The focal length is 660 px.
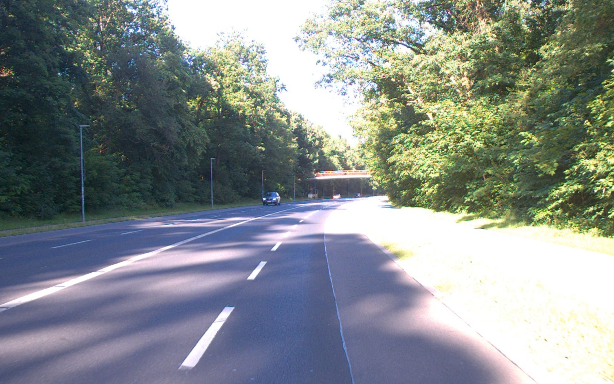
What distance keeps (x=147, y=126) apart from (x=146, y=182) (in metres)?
4.71

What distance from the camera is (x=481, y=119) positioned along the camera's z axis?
34.9 meters

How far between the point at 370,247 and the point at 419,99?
83.1 feet

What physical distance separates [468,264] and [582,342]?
6696 millimetres

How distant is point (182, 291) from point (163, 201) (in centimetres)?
5328

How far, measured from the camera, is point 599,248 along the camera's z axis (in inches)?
658

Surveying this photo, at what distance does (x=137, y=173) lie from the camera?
2245 inches

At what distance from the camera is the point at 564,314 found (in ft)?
26.2

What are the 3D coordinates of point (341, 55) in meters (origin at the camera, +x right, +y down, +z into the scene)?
(2.21, -8.36, 42.20)

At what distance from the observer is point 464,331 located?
25.1ft

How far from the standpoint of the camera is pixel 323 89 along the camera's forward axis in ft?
153

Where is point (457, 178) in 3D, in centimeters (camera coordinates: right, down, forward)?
(873, -75, 3780)

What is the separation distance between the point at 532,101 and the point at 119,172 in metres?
28.4

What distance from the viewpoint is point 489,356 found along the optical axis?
21.4 feet

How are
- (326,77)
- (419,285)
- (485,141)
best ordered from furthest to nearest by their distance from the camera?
(326,77), (485,141), (419,285)

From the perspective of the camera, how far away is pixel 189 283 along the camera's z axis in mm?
11604

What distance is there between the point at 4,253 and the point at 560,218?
58.0 ft

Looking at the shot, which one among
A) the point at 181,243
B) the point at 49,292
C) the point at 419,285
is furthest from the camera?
the point at 181,243

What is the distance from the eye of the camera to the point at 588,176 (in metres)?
20.4

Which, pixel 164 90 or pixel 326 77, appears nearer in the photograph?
pixel 326 77

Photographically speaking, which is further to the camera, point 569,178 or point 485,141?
point 485,141

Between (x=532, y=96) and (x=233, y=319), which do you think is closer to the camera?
(x=233, y=319)

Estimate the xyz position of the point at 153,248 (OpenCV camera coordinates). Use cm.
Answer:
(-425, 149, 1833)
